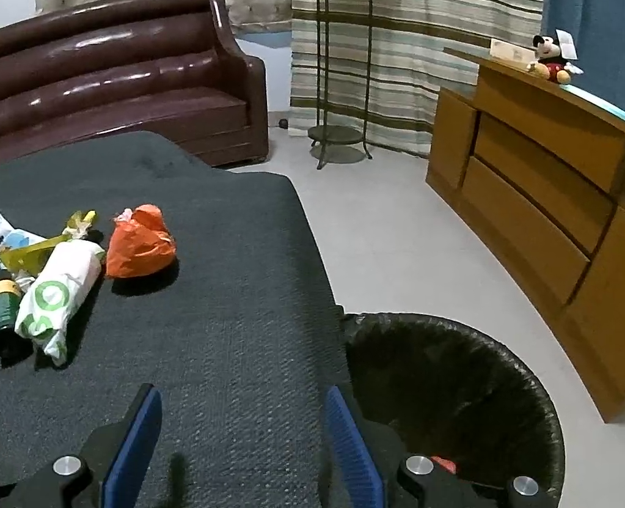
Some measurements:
- Find the depth of the wooden cabinet at pixel (563, 211).
- 89.3 cm
- Find the depth of the orange bag at pixel (142, 247).
- 19.1 cm
- Find the depth of the plant stand at pixel (341, 135).
- 179.6 cm
- Find the depth of point (138, 140).
- 47.5 cm
- Find the depth of the black-lined trash bin at pixel (459, 382).
- 32.6 cm
